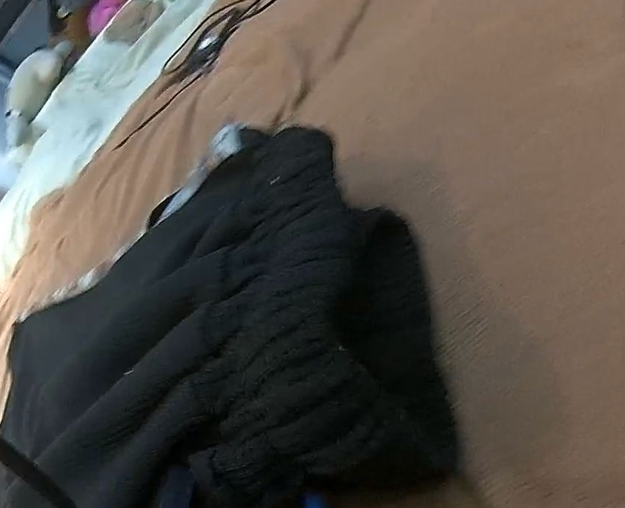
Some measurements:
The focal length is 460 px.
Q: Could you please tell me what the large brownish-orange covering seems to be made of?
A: Soft fabric
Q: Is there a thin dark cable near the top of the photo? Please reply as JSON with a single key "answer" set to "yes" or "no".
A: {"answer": "yes"}
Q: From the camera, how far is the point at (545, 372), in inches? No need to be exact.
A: 4
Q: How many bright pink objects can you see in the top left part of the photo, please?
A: Just one
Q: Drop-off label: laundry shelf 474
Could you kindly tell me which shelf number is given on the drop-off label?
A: The label gives shelf number 474.
